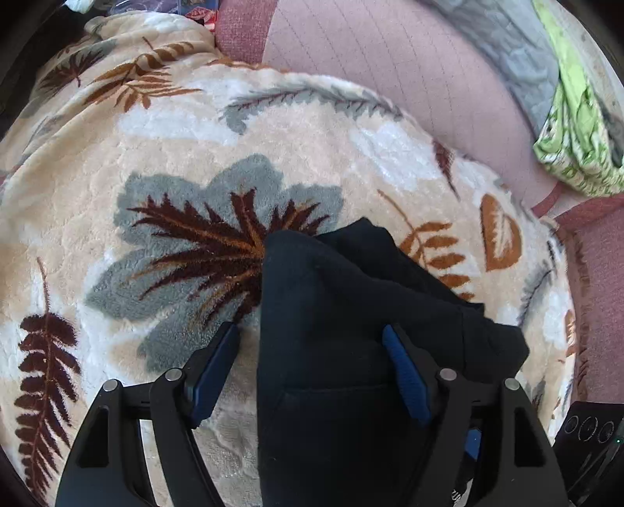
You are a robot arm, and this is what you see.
Q: Tell me the distance from the viewpoint to the spot at (344, 359). (Unit: cm)
A: 10.4 centimetres
Q: Identify the one closer to the camera: the spot at (399, 211) or the spot at (359, 385).
A: the spot at (359, 385)
Q: Which has the larger depth value, the spot at (321, 377) or the spot at (144, 175)?
A: the spot at (144, 175)
Q: If I'm looking through this camera, how far away is the spot at (321, 325)? (Unit: cm)
A: 10.9 centimetres
Q: Can you estimate how far the spot at (359, 385) is from the spot at (399, 211)? (Unit: cm)
A: 13.9 centimetres
